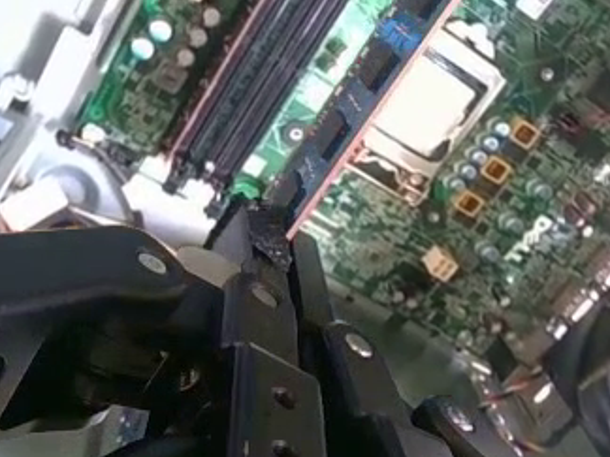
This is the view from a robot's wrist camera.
**What's the range from the camera to the spot at <81, 140> in centimetres?**
Approximately 30.6cm

**nearer the camera? the spot at <287, 215> or the spot at <550, 15>**
The spot at <287, 215>

**From the camera's point of view, which is nearer: the spot at <117, 213> or the spot at <117, 409>?**
The spot at <117, 409>

**Report the depth value at the spot at <586, 226>. Report lengths in centimetres.**
Approximately 35.1cm

**How far away from the viewer does the spot at <505, 251> sit in centimetres?**
Approximately 35.8cm

